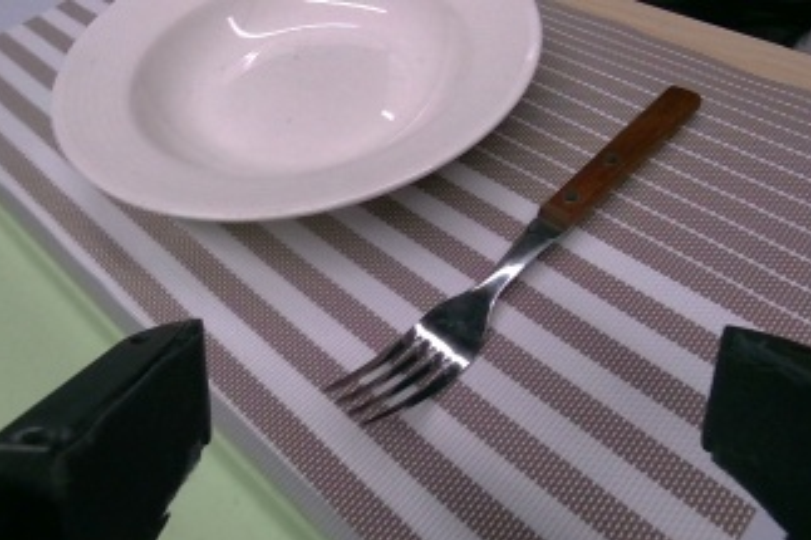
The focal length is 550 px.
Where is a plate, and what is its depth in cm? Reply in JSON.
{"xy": [247, 109], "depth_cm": 25.9}
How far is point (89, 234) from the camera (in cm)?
23.2
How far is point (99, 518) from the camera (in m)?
0.06
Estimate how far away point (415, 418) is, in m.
0.17
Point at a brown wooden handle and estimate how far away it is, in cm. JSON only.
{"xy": [676, 104], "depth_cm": 23.0}
